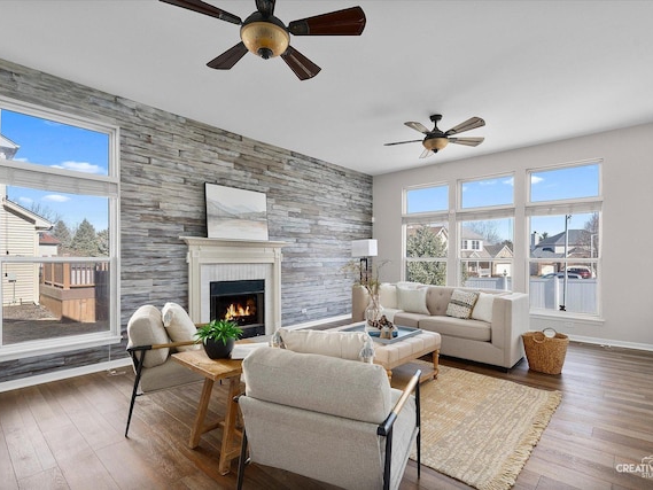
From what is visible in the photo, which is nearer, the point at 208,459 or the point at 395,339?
the point at 208,459

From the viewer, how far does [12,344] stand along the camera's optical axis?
340 centimetres

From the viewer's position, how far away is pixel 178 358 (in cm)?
239

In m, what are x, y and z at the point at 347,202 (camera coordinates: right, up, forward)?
(0.43, 0.86, 7.06)

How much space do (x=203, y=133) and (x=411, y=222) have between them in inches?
167

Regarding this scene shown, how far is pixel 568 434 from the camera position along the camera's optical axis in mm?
2420

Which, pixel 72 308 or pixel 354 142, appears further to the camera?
pixel 354 142

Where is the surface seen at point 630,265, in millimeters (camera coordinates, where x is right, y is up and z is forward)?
(4163, -282, 4643)

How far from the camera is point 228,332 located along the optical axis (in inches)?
92.1

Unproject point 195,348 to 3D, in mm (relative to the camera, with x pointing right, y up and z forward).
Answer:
(-1039, -823, 2805)

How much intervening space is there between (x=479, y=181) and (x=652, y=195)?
236 centimetres

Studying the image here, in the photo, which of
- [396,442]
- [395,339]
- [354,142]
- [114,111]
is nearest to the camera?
[396,442]

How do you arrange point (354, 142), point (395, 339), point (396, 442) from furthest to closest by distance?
point (354, 142) → point (395, 339) → point (396, 442)

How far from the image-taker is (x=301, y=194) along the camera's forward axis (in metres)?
6.09

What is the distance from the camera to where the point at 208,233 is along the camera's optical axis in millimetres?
4672

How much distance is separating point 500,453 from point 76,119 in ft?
16.1

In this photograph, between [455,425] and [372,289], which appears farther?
[372,289]

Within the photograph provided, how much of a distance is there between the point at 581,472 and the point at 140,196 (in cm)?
465

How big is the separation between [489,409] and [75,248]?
4.36 meters

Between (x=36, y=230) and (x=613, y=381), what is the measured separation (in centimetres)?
598

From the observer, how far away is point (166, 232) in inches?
172

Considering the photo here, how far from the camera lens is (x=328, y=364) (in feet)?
4.92

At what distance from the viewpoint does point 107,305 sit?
398 cm
